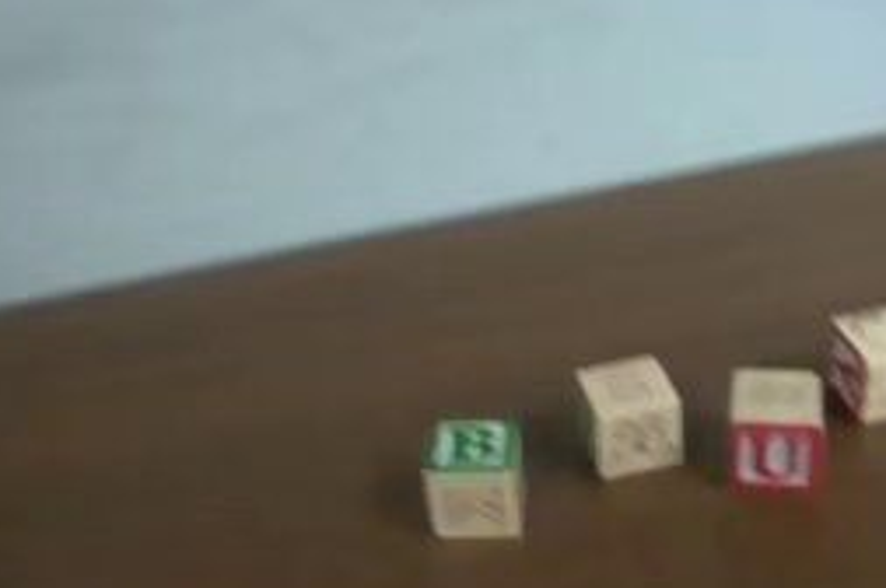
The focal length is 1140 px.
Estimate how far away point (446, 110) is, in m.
0.570
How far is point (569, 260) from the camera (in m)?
0.554
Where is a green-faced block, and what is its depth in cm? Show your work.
Pixel: (471, 442)
Edge pixels: (432, 446), (520, 446)
Apparent span = 520 − 432 = 88 px
Real span ≈ 3.1 cm
Distance from the camera = focal length × real span ÷ apparent span = 1140 × 3.1 ÷ 88 = 40.2 cm
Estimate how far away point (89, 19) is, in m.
0.514
